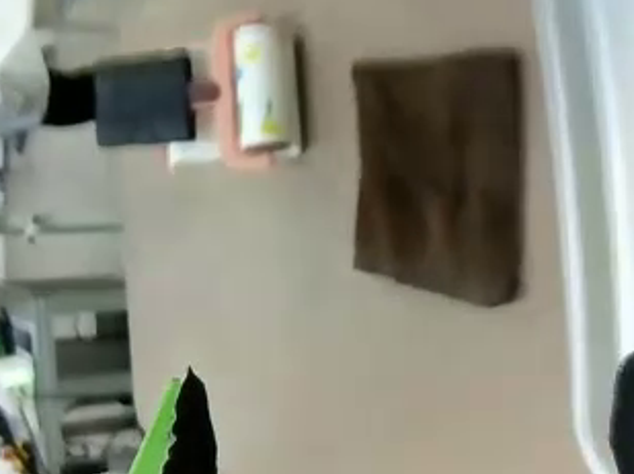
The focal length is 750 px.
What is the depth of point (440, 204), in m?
0.479
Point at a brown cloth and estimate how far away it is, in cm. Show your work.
Pixel: (440, 212)
Edges: (437, 58), (440, 292)
Size in pixels = √((440 − 437)² + (292 − 58)²) = 234 px
Actual size ≈ 15.5 cm
Depth = focal length × actual size ÷ size in pixels = 750 × 15.5 ÷ 234 = 49.7 cm
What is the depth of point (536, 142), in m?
0.423
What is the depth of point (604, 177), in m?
0.376
